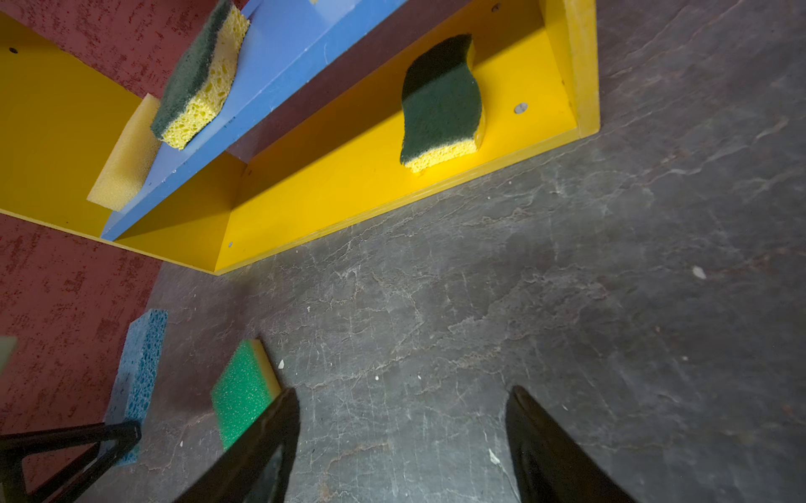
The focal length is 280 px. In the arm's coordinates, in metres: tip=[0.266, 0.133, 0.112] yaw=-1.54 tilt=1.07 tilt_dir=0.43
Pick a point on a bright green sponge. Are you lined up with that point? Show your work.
Bright green sponge: pixel (247, 386)
Where the gripper would land if it went straight down: (498, 407)
Error right in the image ≈ -0.236 m
Error up in the image ≈ 0.014 m
Image right, in the arm's axes = (cos(yaw), sin(yaw)) = (cos(-1.54), sin(-1.54)) = (0.031, -1.000)
Image up, in the arm's axes = (-sin(yaw), cos(yaw)) = (1.000, 0.031)
Move = error right × image right + error up × image up = -0.236 × (0.031, -1.000) + 0.014 × (1.000, 0.031) = (0.007, 0.236) m
Goal = tip + move = (0.266, 0.133) + (0.007, 0.236) = (0.273, 0.369) m
Distance to move = √(0.007² + 0.236²) = 0.236 m
Lined up (within 0.02 m)? 0.236 ≥ 0.02, so no
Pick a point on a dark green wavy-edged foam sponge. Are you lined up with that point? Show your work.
Dark green wavy-edged foam sponge: pixel (443, 110)
Where the gripper would land if it went straight down: (498, 407)
Error right in the image ≈ 0.001 m
Error up in the image ≈ 0.197 m
Image right, in the arm's axes = (cos(yaw), sin(yaw)) = (cos(-1.54), sin(-1.54)) = (0.031, -1.000)
Image up, in the arm's axes = (-sin(yaw), cos(yaw)) = (1.000, 0.031)
Move = error right × image right + error up × image up = 0.001 × (0.031, -1.000) + 0.197 × (1.000, 0.031) = (0.197, 0.005) m
Goal = tip + move = (0.266, 0.133) + (0.197, 0.005) = (0.463, 0.138) m
Distance to move = √(0.197² + 0.005²) = 0.197 m
Lined up (within 0.02 m)? 0.197 ≥ 0.02, so no
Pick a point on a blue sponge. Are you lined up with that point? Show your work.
Blue sponge: pixel (132, 388)
Where the gripper would land if it went straight down: (498, 407)
Error right in the image ≈ -0.283 m
Error up in the image ≈ 0.010 m
Image right, in the arm's axes = (cos(yaw), sin(yaw)) = (cos(-1.54), sin(-1.54)) = (0.031, -1.000)
Image up, in the arm's axes = (-sin(yaw), cos(yaw)) = (1.000, 0.031)
Move = error right × image right + error up × image up = -0.283 × (0.031, -1.000) + 0.010 × (1.000, 0.031) = (0.001, 0.283) m
Goal = tip + move = (0.266, 0.133) + (0.001, 0.283) = (0.267, 0.416) m
Distance to move = √(0.001² + 0.283²) = 0.283 m
Lined up (within 0.02 m)? 0.283 ≥ 0.02, so no
